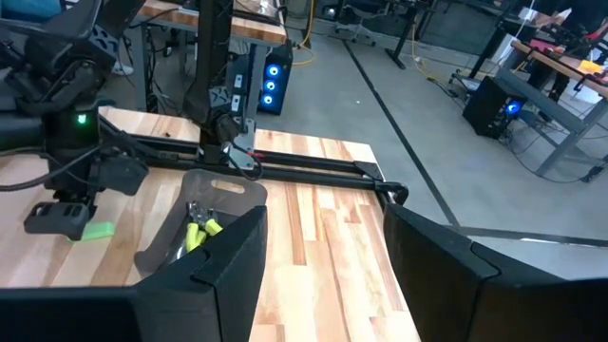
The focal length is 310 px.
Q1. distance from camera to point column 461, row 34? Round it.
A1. About 489 centimetres

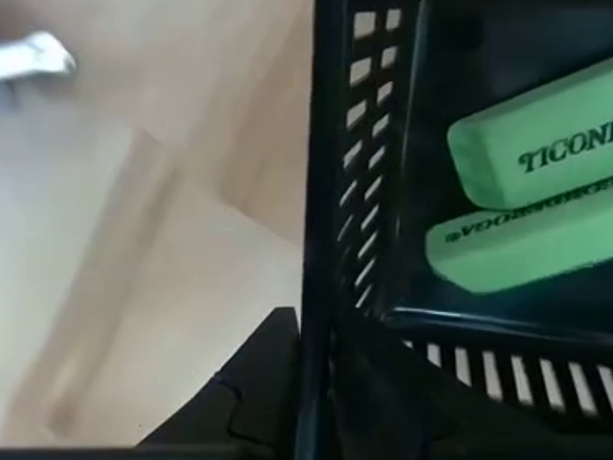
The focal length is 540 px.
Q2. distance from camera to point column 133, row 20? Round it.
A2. About 13 centimetres

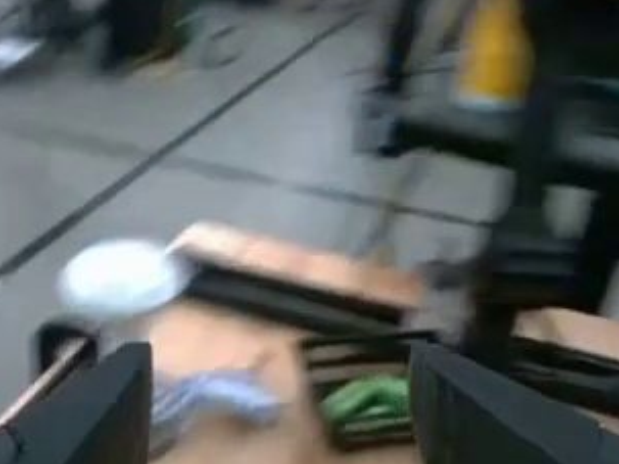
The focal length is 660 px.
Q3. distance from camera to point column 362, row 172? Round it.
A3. About 338 centimetres

